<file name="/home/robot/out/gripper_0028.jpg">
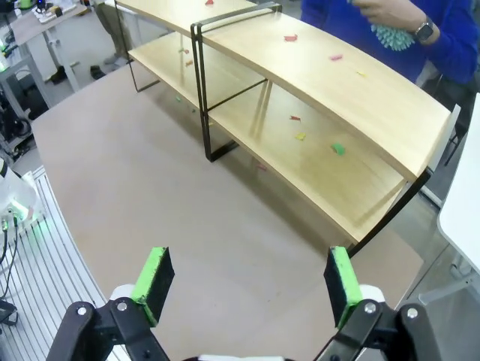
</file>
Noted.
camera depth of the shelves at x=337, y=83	335mm.
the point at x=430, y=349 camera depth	61mm.
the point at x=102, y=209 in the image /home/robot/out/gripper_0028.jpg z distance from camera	608mm.
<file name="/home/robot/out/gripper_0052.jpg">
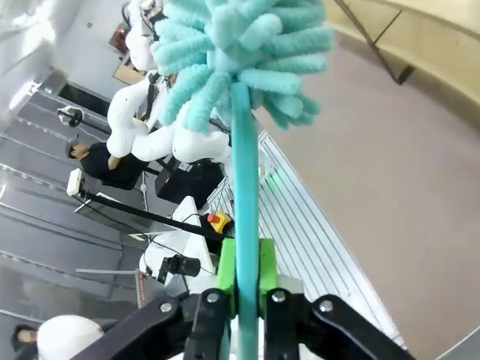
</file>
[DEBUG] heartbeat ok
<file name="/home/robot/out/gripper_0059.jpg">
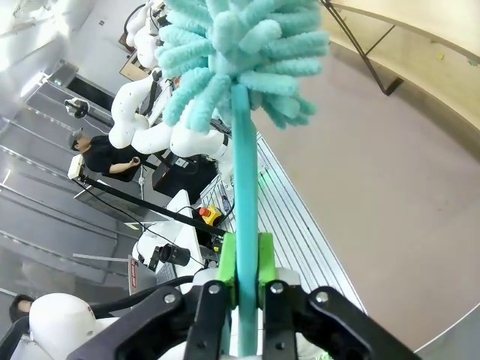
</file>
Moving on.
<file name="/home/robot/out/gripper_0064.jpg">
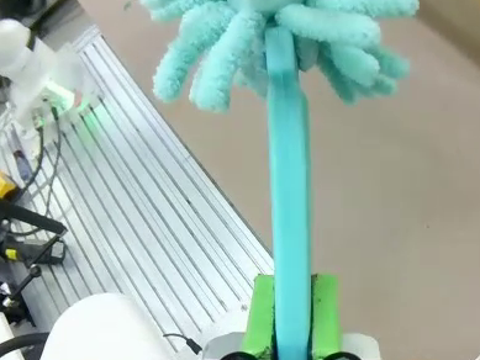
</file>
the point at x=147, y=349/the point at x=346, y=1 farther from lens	The point at x=147, y=349.
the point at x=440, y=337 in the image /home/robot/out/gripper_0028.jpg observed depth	1104mm.
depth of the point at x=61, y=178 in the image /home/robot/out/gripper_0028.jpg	655mm.
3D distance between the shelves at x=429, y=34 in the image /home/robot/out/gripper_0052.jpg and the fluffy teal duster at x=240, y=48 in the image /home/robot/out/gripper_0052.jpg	595mm.
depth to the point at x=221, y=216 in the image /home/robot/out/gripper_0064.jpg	793mm.
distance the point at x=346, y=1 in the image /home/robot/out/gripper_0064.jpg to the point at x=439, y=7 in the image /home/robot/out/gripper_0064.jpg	655mm.
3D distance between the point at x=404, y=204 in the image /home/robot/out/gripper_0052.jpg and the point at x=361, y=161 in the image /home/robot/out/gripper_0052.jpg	171mm.
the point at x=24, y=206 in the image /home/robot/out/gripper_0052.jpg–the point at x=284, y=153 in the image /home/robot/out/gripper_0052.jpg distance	3336mm.
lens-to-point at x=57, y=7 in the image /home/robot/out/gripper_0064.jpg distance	2232mm.
